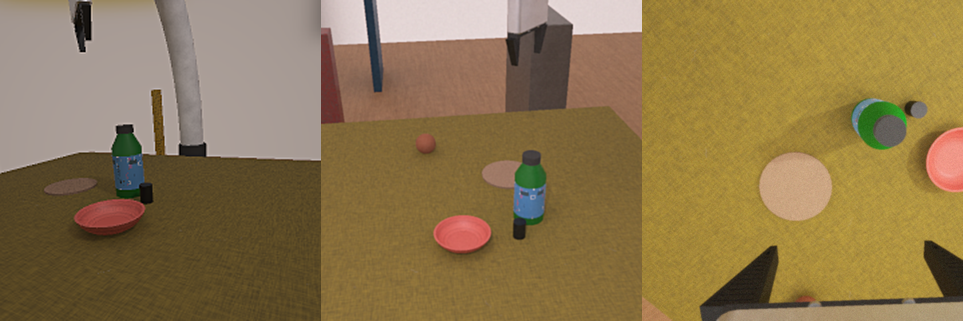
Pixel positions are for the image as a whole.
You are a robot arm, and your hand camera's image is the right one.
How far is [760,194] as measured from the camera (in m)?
0.43

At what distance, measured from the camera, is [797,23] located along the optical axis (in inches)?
14.37

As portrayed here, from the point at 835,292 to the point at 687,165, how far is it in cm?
29.7

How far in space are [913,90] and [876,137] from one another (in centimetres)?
14.7

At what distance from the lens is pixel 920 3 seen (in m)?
0.35

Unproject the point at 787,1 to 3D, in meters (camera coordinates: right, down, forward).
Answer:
(-0.018, -0.196, 0.360)

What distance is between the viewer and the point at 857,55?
37.0cm

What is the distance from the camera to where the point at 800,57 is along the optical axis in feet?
1.23

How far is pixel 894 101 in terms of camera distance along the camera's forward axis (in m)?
0.38

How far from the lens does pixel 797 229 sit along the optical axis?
0.44 meters

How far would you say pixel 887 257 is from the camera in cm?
44.1

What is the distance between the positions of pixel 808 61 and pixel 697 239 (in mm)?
303

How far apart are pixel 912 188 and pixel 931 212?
5.0 cm

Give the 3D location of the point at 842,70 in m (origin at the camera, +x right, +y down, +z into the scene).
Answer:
(0.053, -0.118, 0.376)

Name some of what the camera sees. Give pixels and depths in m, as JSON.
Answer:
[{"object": "bottle", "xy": [879, 123], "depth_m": 0.269}, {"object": "cap", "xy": [915, 109], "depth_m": 0.353}, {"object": "coaster", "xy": [795, 186], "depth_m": 0.416}, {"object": "bowl", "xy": [959, 159], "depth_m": 0.391}]
